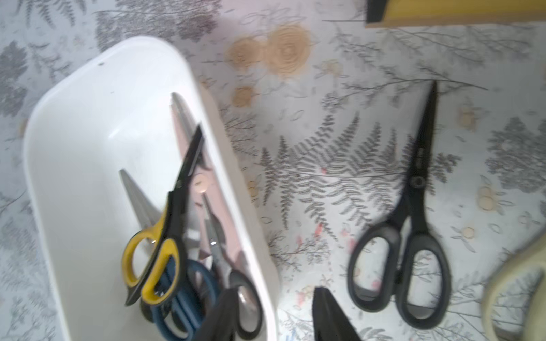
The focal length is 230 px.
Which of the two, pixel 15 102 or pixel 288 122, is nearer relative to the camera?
pixel 288 122

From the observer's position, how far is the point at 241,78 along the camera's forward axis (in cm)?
21.8

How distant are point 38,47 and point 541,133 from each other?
51.0 centimetres

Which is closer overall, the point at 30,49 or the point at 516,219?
the point at 516,219

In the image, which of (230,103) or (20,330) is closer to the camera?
(230,103)

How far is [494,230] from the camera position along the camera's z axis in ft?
0.549

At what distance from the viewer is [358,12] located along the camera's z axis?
0.639 feet

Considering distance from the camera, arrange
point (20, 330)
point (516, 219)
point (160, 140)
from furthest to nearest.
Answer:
point (20, 330) → point (160, 140) → point (516, 219)

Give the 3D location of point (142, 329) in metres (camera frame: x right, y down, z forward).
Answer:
(-0.121, 0.138, 0.214)

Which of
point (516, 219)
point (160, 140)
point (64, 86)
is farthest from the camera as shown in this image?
point (160, 140)

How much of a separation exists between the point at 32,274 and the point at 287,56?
0.371m

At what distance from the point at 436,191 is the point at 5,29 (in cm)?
52.1

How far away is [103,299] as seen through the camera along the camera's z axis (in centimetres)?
20.1

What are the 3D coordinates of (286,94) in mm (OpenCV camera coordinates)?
(12, -64, 207)

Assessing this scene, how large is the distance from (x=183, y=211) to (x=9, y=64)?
1.036 feet

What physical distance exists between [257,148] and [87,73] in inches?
5.75

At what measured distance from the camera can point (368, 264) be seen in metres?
0.187

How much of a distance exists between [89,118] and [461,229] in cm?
33.1

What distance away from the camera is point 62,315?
6.91 inches

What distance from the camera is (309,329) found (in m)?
0.196

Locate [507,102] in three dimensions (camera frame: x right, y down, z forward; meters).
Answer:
(0.174, -0.048, 0.169)

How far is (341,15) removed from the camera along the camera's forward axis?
7.80 inches

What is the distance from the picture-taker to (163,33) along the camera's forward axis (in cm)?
24.2
